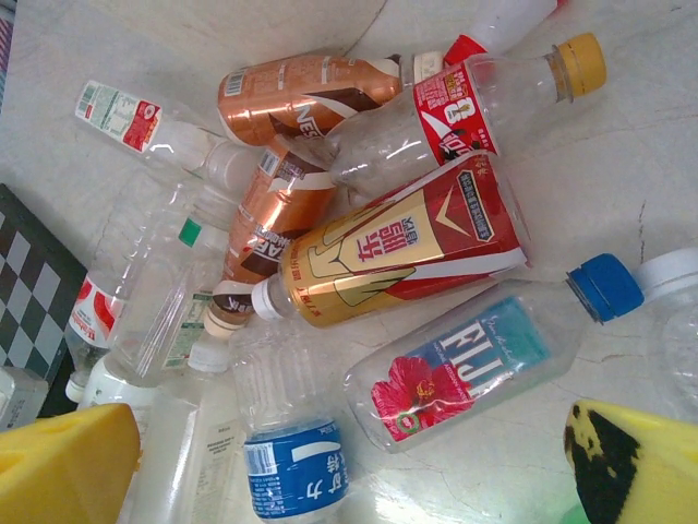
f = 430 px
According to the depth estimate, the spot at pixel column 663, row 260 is twenty-one centimetres from the camera.
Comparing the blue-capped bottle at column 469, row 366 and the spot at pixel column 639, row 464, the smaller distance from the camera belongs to the spot at pixel column 639, row 464.
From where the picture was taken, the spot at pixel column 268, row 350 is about thirty-five centimetres away.
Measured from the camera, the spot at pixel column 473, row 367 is twenty-two centimetres away.
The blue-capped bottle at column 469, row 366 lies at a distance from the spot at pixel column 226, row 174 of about twenty-four centimetres.
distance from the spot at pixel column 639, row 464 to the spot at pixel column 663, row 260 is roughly eighteen centimetres
